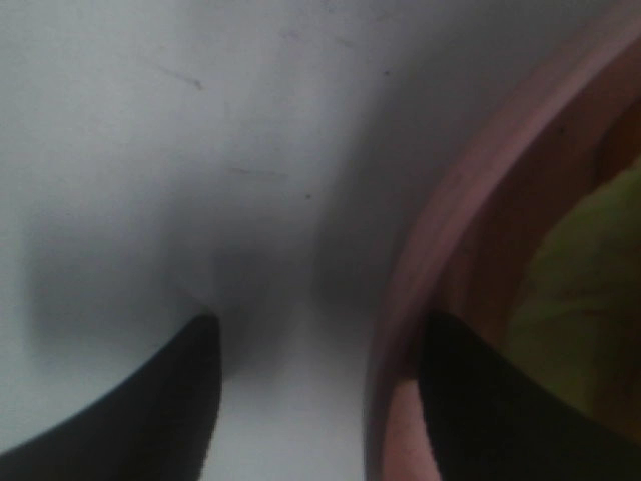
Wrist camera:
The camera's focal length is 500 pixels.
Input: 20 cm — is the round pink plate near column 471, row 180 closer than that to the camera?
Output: yes
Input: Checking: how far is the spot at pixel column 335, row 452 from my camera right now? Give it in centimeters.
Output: 14.4 cm
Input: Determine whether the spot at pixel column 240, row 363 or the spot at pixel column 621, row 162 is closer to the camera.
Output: the spot at pixel column 621, row 162
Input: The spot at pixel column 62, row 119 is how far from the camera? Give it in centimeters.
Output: 10.2 cm
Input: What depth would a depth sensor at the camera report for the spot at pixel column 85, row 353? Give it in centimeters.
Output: 12.2 cm
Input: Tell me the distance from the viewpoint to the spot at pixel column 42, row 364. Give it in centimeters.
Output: 12.2 cm
